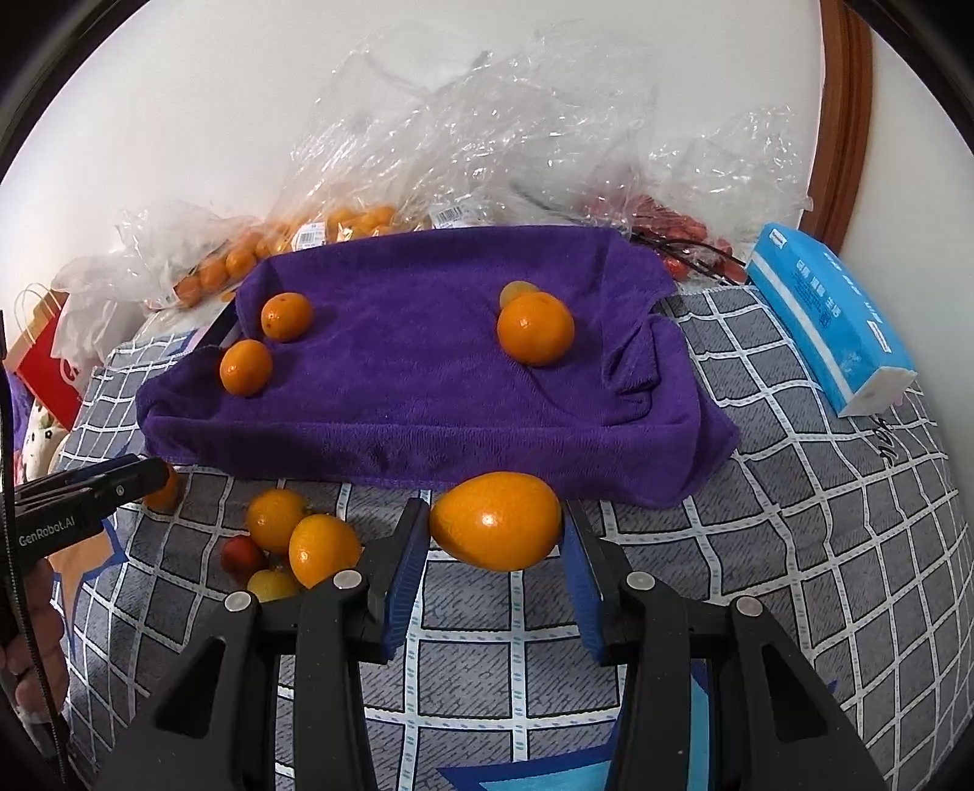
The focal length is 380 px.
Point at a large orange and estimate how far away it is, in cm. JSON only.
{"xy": [497, 519], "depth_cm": 10.3}
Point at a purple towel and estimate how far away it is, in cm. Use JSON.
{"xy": [425, 396], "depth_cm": 21.1}
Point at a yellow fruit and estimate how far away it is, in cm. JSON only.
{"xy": [285, 541], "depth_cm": 14.3}
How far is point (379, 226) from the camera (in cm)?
32.9
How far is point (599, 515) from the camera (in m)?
0.158
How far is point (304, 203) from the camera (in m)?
0.325
